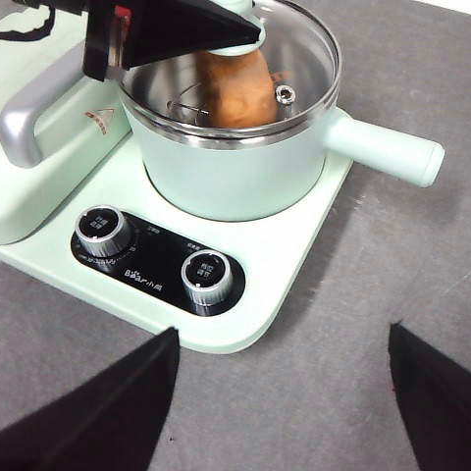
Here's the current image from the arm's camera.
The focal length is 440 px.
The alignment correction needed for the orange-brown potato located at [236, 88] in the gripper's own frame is 0.033 metres left and 0.055 metres up.
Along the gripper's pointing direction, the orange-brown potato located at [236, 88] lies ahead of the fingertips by 0.219 metres.
